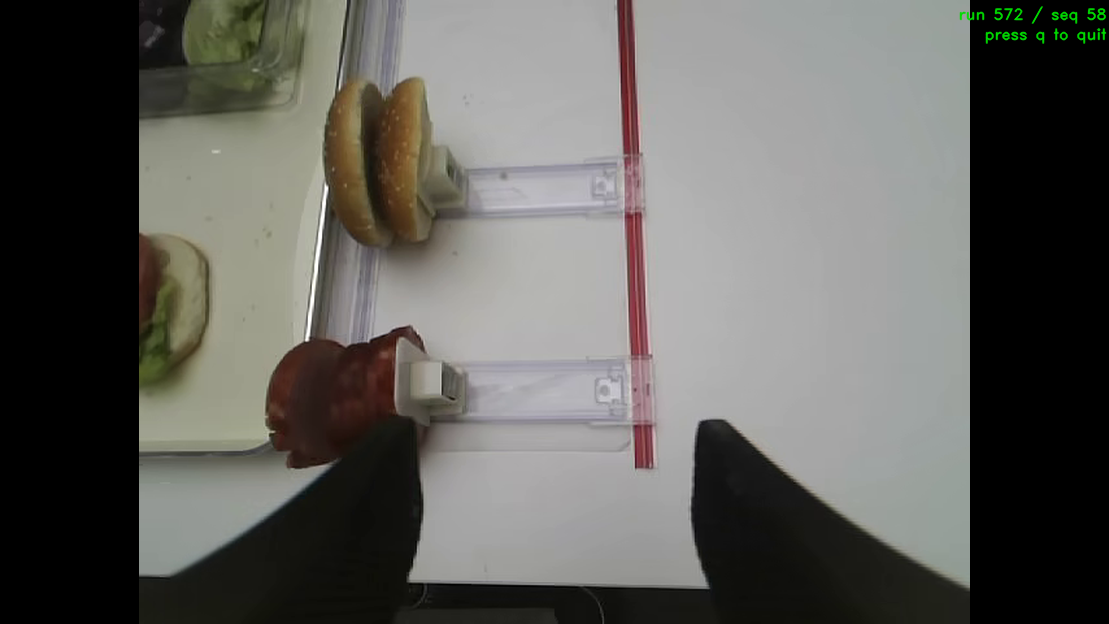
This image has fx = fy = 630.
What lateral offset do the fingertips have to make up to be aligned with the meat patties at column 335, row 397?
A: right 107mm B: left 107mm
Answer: B
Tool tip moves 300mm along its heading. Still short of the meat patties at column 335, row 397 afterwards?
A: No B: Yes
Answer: A
